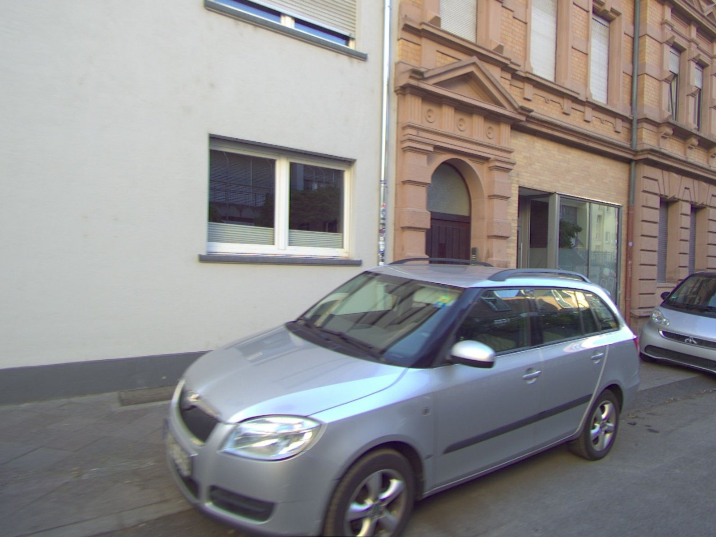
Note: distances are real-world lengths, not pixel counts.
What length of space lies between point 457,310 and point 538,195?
807 centimetres

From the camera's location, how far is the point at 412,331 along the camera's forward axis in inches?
157

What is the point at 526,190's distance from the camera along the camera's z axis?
957cm

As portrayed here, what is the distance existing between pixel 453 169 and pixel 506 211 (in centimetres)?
129

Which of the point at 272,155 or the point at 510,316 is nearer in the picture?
the point at 510,316

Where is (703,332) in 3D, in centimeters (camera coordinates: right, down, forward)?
(505, 91, 676)

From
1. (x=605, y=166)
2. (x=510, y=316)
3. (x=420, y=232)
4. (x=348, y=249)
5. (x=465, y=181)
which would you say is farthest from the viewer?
(x=605, y=166)

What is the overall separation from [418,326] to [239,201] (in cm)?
821

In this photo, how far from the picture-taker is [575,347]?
11.3ft

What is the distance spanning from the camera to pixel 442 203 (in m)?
8.56

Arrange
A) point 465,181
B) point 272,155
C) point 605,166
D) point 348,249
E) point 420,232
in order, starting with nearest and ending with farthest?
1. point 272,155
2. point 348,249
3. point 420,232
4. point 465,181
5. point 605,166

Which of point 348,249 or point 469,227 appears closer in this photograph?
point 348,249

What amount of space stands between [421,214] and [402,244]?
53 centimetres

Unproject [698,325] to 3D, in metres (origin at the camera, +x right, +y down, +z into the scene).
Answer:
(5.05, 0.81, 6.85)

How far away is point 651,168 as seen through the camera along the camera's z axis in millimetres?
11166

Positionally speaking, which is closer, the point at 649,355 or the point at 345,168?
the point at 345,168

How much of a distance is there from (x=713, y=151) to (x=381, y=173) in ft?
40.7

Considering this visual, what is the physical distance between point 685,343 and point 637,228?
4.73 meters

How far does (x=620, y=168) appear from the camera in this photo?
1077 centimetres

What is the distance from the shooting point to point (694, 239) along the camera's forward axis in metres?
13.2

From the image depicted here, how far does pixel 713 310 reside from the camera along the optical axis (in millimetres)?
6979

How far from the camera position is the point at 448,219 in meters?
7.94

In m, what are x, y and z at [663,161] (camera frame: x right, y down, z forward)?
(7.54, -2.54, 11.40)
